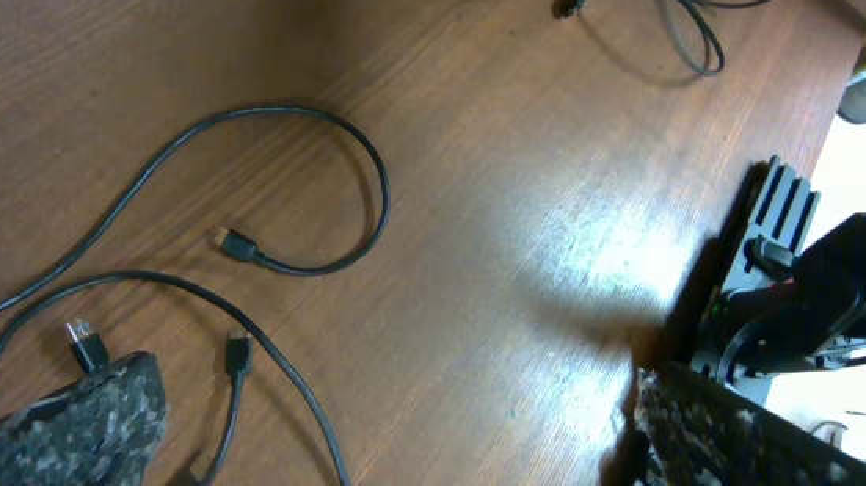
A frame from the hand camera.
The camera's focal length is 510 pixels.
Guess how far the small plug at pixel (90, 350) is from the lens.

29.4 cm.

What is the lateral distance, with direction, from the gripper tips to the small plug at pixel (90, 350)?

19.0 cm left.

